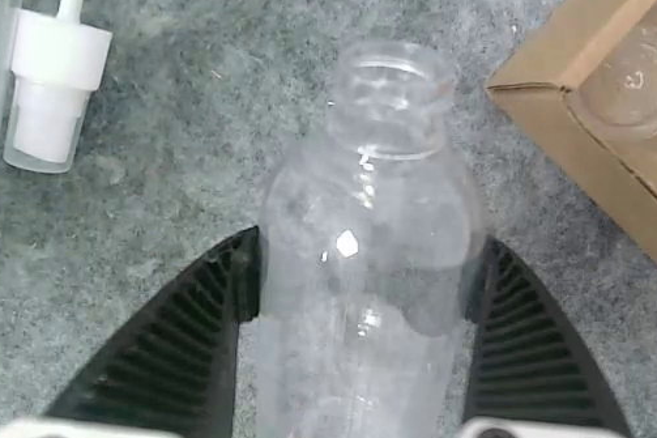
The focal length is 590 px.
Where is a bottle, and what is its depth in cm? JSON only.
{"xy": [350, 285], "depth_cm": 13.3}
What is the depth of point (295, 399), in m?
0.146
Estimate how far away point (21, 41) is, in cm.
15.1
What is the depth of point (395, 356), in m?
0.142
